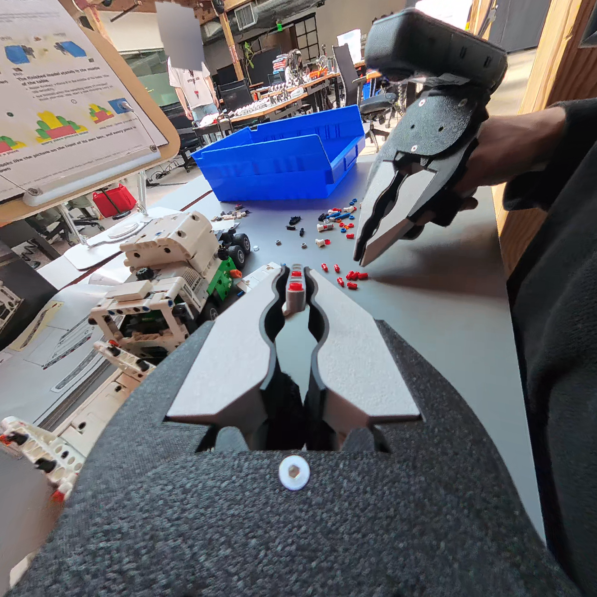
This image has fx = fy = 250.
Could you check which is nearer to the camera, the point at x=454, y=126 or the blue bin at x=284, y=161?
point at x=454, y=126
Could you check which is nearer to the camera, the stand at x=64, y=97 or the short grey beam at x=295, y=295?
short grey beam
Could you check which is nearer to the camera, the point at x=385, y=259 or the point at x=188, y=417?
point at x=188, y=417
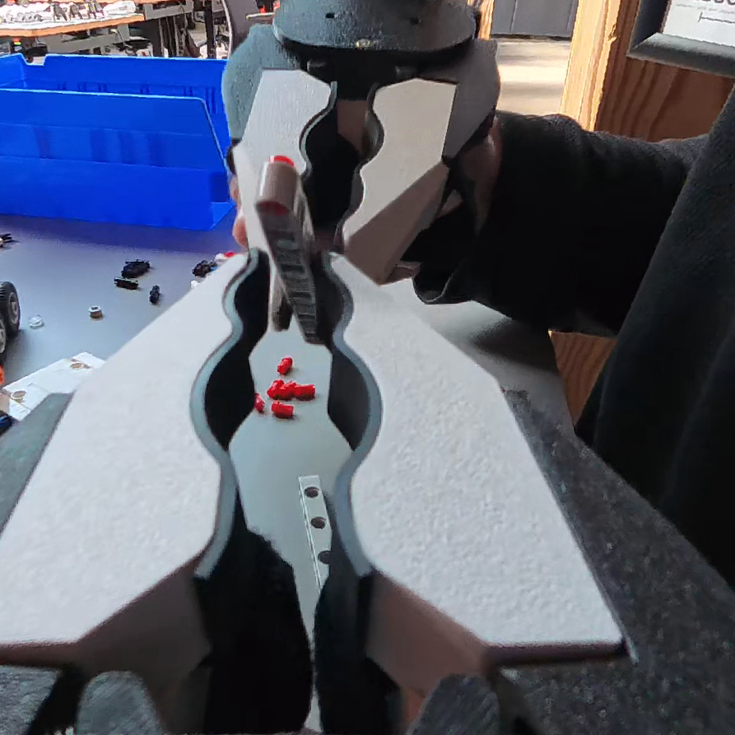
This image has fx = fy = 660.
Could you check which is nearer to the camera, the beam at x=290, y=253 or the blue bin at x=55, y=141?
beam
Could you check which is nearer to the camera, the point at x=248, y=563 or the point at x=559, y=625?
point at x=559, y=625
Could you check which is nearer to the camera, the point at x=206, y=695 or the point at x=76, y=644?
point at x=76, y=644
